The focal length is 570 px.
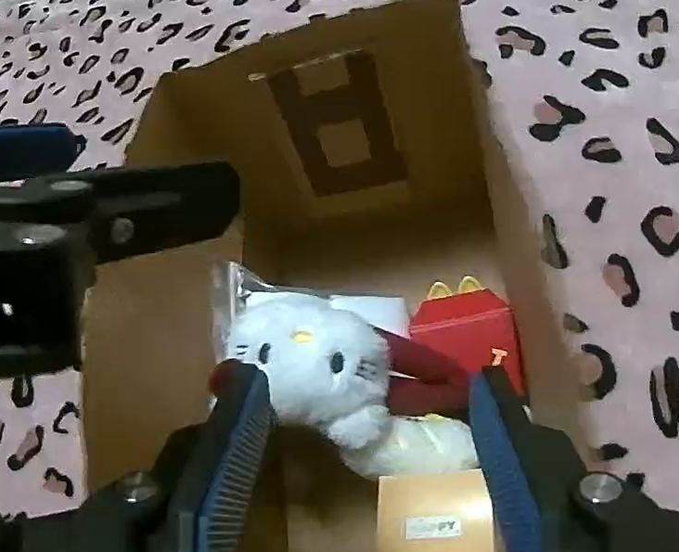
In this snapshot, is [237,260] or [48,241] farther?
[237,260]

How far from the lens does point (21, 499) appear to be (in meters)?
0.352

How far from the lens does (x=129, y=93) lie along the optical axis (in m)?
0.529

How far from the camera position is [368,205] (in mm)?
334

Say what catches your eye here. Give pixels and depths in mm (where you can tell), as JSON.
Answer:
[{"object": "red carton", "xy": [467, 328], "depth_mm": 281}, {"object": "open cardboard box", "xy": [476, 106]}, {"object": "white cat plush", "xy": [313, 356], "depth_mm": 227}, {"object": "small brown box", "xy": [430, 520], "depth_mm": 206}]

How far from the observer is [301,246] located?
0.360 metres

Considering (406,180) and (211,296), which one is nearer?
(211,296)

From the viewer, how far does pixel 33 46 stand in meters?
0.673

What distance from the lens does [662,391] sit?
0.267 metres

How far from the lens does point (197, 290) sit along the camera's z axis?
0.869ft

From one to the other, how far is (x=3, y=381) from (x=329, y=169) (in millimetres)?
333

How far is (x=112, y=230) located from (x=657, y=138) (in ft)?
1.134

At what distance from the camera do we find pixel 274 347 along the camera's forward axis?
0.230 m

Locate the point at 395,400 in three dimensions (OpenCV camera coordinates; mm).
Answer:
(24, 55, 247)

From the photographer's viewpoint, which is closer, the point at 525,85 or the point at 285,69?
the point at 285,69

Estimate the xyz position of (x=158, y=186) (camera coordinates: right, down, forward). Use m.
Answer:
(-0.038, -0.018, 0.113)

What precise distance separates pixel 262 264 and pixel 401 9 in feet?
0.558

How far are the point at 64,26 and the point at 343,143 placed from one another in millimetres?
618
